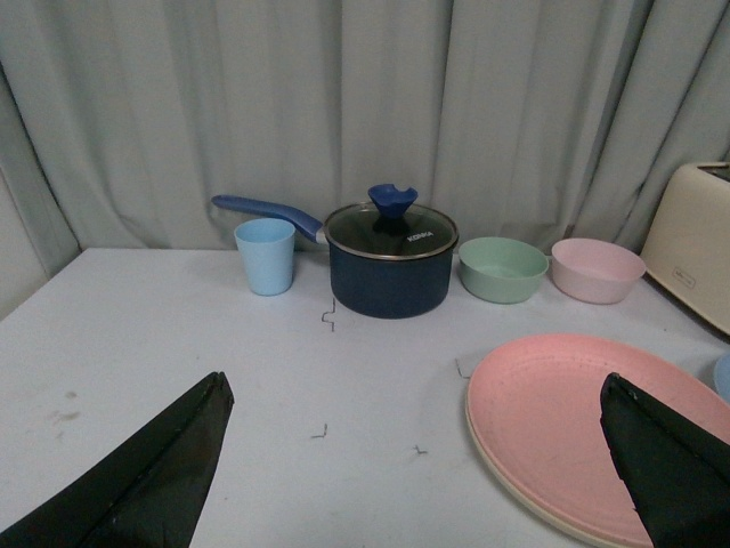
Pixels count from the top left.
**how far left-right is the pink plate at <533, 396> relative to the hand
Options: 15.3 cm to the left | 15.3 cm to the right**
15.3 cm to the right

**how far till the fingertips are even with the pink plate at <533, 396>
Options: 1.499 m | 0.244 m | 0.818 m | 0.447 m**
0.244 m

